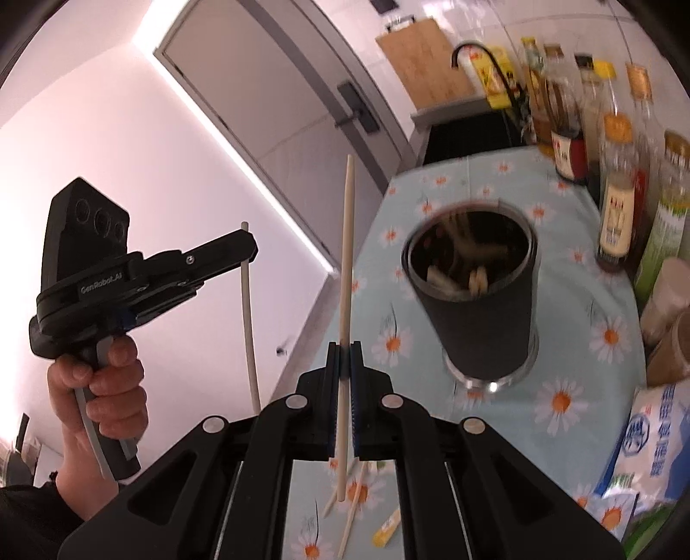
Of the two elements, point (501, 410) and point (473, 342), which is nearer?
point (473, 342)

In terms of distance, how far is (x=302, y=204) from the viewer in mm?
1603

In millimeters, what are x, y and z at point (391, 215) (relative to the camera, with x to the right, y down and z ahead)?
(110, -157, 565)

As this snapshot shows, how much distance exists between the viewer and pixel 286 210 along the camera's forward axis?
65.90 inches

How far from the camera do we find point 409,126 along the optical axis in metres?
0.97

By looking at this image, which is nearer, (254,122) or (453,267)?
(453,267)

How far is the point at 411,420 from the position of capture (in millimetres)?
67

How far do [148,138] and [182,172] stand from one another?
308mm

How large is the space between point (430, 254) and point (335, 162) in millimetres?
1227

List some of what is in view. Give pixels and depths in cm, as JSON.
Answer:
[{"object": "cup", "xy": [478, 310], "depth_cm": 15.2}]

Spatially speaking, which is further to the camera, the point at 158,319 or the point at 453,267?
the point at 158,319

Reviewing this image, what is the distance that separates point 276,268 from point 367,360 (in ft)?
4.62

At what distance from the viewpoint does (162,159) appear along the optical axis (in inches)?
41.68

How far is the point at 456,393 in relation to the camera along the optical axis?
10.18 inches

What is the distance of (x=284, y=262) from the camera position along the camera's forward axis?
67.88 inches

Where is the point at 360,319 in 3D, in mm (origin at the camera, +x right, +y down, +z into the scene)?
(29, 53, 416)

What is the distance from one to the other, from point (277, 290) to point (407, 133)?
119.5cm

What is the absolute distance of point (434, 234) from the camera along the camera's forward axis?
8.55 inches
